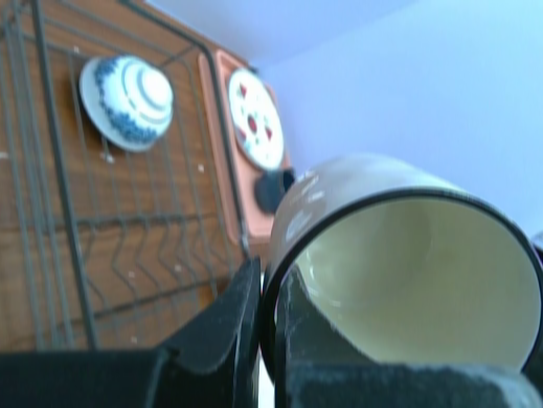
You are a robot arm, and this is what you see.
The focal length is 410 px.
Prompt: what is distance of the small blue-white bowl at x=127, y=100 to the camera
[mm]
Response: 457

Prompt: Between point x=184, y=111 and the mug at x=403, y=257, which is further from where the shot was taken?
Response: point x=184, y=111

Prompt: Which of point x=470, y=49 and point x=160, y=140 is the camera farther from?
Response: point x=470, y=49

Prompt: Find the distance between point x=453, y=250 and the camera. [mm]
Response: 164

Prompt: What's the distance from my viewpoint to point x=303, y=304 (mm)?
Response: 98

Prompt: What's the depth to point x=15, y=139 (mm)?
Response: 407

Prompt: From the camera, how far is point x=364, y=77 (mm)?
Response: 876

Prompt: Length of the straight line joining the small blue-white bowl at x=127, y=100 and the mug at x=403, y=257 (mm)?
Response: 376

